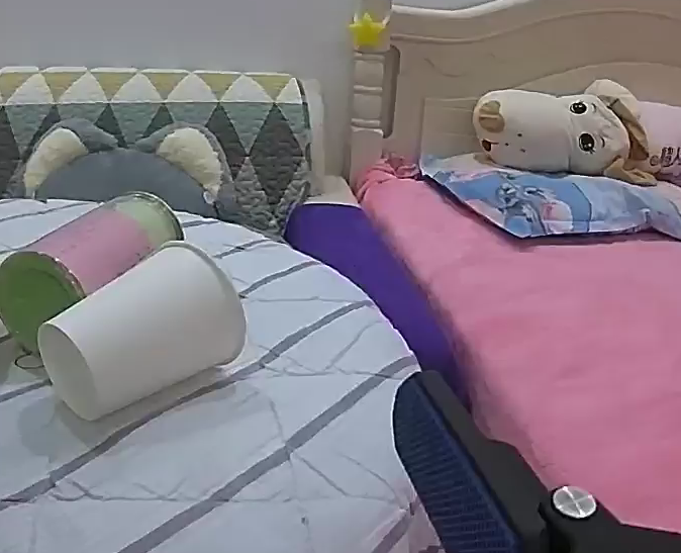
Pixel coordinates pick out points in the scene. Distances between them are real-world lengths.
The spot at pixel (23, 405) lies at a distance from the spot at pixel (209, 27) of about 114 cm.
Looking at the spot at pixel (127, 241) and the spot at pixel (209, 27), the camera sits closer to the spot at pixel (127, 241).
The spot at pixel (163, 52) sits 124 cm from the camera.
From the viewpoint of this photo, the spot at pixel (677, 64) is 145 cm away.
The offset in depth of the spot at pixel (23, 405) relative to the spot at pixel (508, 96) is -96 cm.
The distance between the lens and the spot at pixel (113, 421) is 28 cm.
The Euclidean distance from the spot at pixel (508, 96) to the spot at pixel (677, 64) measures 64 cm.
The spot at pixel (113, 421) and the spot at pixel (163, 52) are 114 cm apart.
